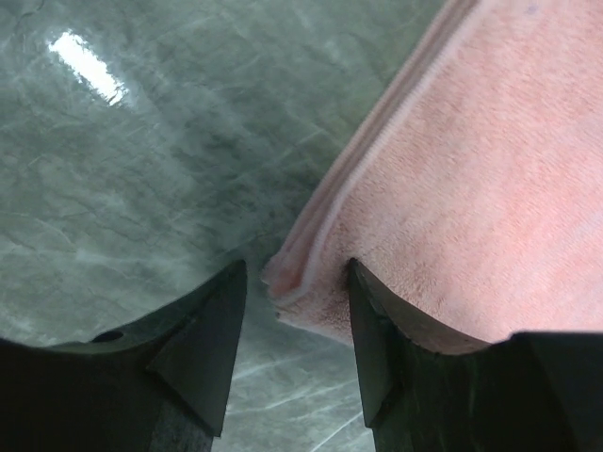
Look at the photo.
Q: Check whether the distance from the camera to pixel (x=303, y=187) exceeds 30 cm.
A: No.
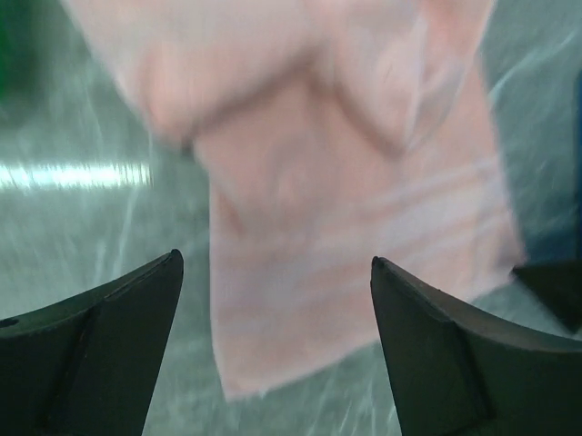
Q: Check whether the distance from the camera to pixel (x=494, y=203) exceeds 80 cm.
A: No.
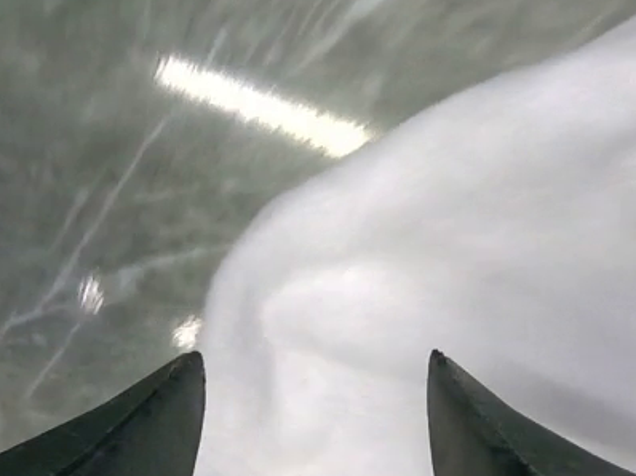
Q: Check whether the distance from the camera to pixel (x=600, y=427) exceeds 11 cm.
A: Yes.
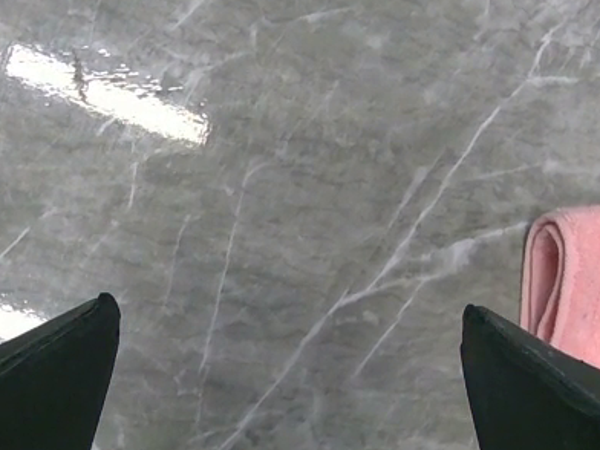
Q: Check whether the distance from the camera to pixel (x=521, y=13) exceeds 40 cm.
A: No.
